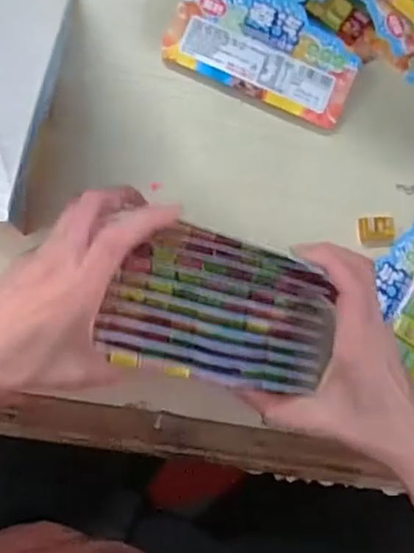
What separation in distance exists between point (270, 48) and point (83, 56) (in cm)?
14.3

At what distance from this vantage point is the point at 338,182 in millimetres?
460

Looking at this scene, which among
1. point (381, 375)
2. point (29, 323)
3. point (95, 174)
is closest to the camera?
point (29, 323)

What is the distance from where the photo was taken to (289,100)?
0.442 meters

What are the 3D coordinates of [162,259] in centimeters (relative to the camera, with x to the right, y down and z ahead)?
(-2.8, -1.1, 35.9)

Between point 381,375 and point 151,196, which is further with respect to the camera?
point 151,196

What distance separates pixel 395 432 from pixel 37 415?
22.9cm

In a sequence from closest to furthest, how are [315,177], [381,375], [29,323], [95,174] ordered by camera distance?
1. [29,323]
2. [381,375]
3. [95,174]
4. [315,177]

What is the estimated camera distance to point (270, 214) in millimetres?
450

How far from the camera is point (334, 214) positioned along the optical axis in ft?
1.511

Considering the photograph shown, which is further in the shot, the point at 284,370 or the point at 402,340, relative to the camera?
the point at 402,340

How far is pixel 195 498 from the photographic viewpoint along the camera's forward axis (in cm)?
53.3

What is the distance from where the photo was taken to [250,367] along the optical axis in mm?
375

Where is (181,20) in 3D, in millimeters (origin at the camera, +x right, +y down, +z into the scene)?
(-19, -193, 426)

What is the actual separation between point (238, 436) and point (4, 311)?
189 millimetres

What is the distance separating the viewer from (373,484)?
445 millimetres

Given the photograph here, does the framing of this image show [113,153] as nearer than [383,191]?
Yes

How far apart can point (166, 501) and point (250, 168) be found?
29.3 centimetres

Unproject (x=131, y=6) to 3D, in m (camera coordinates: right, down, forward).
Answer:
(-0.058, -0.206, 0.429)

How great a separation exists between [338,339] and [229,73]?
21.3 cm

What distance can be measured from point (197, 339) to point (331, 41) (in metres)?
0.254

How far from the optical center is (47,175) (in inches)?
15.95

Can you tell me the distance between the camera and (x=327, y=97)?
44.6 cm
